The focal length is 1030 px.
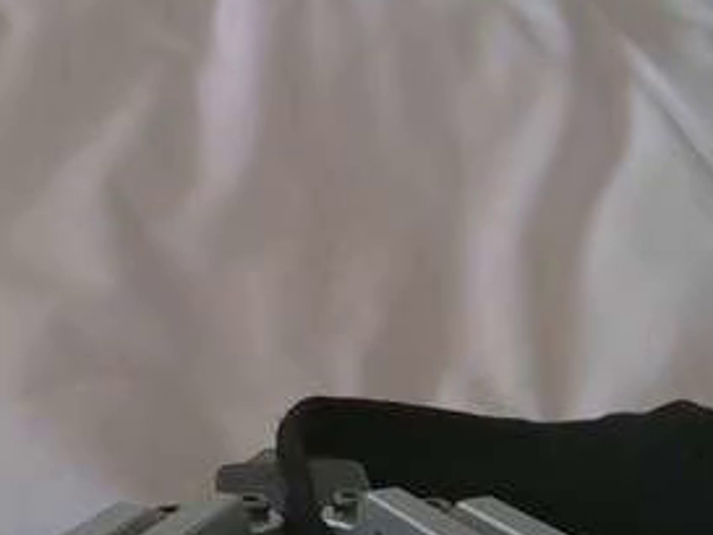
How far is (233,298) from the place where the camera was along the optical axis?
32.3 cm

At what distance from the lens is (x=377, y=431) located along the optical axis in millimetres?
242

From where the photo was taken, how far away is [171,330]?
0.301 metres

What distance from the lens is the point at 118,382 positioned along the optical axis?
0.277 metres

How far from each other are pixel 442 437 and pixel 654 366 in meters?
0.126

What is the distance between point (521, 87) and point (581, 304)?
0.488 ft

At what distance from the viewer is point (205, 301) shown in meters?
0.317

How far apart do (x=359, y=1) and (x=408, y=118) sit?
0.102m

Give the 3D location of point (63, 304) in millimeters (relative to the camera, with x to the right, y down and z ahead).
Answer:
(-85, 11, 292)

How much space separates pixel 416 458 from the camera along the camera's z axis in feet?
0.798

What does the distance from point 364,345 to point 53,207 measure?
10.9 centimetres

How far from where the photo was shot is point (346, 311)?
0.336m

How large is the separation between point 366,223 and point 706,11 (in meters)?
0.370

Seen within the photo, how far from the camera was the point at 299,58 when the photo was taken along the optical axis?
0.454 meters

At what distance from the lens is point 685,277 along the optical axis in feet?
1.284

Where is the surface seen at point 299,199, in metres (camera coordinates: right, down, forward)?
(-0.022, -0.025, 0.375)

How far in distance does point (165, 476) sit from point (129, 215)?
0.108 meters

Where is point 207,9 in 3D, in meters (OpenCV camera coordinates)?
(-0.069, -0.119, 0.468)
